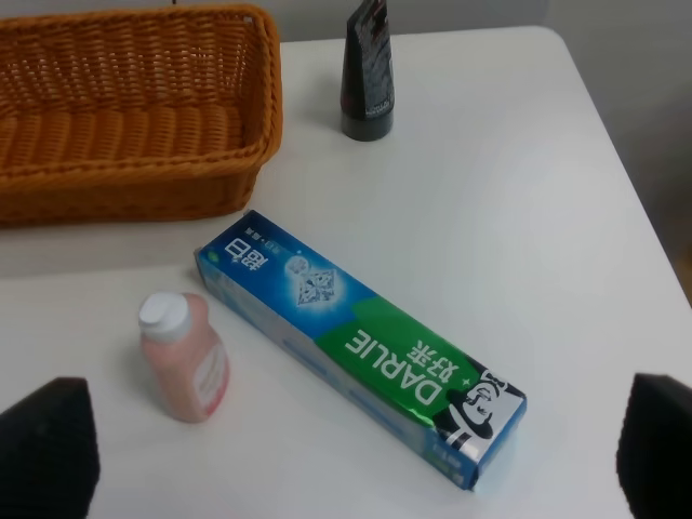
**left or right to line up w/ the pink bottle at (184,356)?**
left

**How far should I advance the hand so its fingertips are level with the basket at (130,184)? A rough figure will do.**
about 35 centimeters

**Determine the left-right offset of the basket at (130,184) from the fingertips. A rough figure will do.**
left: 15 centimeters

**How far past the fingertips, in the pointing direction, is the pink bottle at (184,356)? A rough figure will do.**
about 22 centimeters

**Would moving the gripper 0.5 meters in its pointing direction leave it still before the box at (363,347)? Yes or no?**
no

